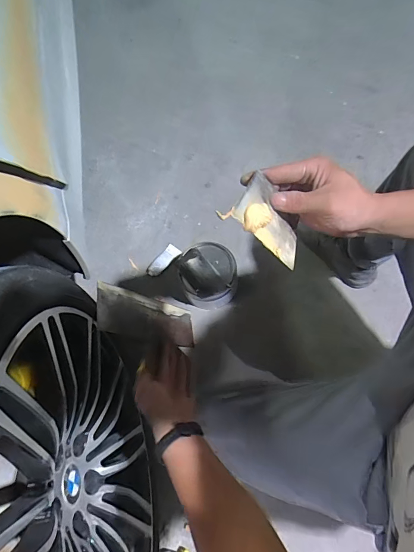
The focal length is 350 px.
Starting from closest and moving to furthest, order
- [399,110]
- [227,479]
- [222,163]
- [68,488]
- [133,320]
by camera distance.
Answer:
[227,479] < [68,488] < [133,320] < [222,163] < [399,110]

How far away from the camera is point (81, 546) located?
1.550ft

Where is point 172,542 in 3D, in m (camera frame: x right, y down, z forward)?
(-0.073, 0.566, 0.737)

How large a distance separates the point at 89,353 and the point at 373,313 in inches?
27.12

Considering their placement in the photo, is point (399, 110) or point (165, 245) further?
point (399, 110)

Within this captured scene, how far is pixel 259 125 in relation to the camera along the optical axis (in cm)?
117.4

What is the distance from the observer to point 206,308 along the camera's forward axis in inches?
35.85

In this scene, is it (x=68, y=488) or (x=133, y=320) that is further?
(x=133, y=320)

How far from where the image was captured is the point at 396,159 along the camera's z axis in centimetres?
110.2

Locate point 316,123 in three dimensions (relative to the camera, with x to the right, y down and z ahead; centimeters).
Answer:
(36.3, -50.5, 114.8)

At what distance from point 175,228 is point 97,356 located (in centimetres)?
49.5

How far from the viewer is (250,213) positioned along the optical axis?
1.112 ft

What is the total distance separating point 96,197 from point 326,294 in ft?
2.41

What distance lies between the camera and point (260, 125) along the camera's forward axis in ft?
3.85

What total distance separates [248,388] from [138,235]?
0.58m

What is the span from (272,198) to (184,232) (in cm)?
65.7

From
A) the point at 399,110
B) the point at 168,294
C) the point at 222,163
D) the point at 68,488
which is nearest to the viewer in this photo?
the point at 68,488

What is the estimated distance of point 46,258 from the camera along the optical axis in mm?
714

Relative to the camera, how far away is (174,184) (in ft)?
3.51

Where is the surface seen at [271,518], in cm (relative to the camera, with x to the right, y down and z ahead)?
(13.6, 51.2, 73.2)

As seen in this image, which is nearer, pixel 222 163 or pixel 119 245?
pixel 119 245

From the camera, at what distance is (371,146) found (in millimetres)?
1114

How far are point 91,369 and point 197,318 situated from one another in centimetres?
35.3
